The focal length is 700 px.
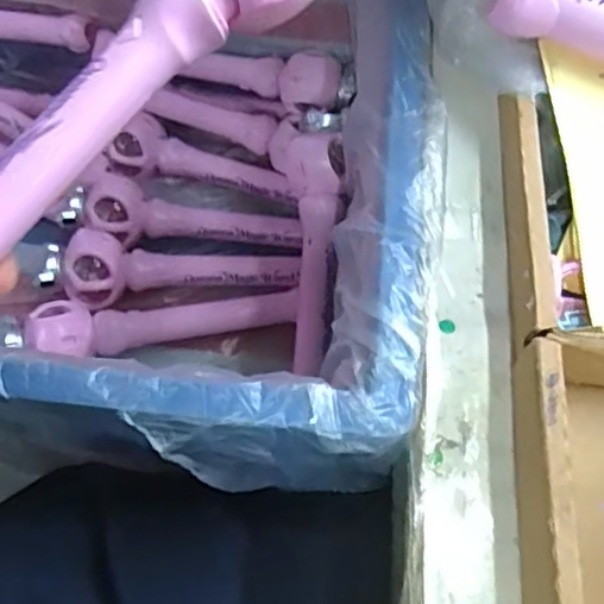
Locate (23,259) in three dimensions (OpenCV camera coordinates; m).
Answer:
(-0.362, -0.055, 0.873)

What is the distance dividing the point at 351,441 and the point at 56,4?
720 mm

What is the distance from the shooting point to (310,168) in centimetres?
79.8

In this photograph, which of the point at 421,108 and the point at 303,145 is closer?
the point at 421,108

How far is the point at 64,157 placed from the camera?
1.158 ft

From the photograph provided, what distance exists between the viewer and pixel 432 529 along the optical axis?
39.3cm

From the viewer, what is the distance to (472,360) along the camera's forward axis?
43.5 cm

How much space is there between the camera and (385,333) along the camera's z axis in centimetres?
41.2

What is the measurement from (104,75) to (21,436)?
1.025 ft

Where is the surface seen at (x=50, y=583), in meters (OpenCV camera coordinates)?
(-0.164, 0.181, 0.461)

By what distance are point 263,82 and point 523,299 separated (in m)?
0.609

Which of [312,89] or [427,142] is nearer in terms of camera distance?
[427,142]

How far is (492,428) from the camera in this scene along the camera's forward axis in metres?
0.420

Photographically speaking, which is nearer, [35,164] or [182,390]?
[35,164]

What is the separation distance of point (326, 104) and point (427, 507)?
0.585 metres

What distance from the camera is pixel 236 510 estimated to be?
504 mm

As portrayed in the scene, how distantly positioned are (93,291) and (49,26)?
0.359 metres

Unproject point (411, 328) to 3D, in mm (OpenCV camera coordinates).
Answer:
(63, 14, 417)

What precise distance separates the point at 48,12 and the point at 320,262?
1.565ft

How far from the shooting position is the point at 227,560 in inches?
19.08

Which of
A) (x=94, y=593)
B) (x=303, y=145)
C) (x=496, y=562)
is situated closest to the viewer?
(x=496, y=562)

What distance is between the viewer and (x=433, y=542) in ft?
1.278

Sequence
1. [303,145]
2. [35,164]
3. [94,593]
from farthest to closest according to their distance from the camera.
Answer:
[303,145] > [94,593] > [35,164]
